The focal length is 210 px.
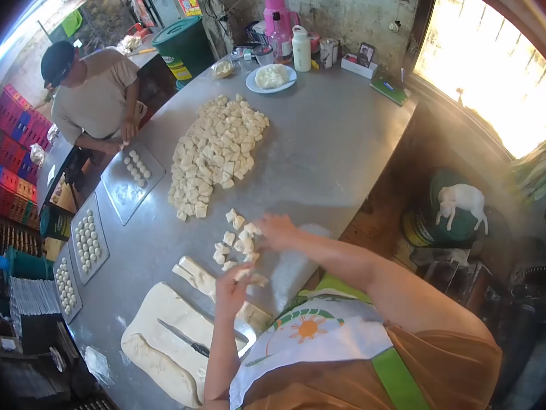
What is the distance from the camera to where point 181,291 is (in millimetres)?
651

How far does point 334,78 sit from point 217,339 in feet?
3.831

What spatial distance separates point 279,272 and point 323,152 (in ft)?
1.555

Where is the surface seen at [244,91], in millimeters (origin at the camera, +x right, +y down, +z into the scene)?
(-146, -562, 931)

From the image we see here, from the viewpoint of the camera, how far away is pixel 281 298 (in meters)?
0.610

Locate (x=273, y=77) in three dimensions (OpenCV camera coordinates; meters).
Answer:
(-0.003, -0.621, 0.891)

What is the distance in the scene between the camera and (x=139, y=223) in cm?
77.8

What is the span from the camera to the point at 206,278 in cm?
64.0

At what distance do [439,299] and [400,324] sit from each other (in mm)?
72

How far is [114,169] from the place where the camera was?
0.870 metres

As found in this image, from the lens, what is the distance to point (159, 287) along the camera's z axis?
64.7 centimetres

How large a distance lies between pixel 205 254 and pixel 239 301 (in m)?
0.329

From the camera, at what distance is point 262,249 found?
2.200 ft

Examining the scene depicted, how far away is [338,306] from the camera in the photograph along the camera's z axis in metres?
0.363

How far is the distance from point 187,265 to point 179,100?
33.36 inches

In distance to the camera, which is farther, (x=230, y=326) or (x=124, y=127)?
(x=124, y=127)

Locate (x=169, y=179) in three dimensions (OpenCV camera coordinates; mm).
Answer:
(-452, -111, 830)

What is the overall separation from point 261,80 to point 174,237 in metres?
0.817

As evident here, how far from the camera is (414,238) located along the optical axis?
3.843 feet
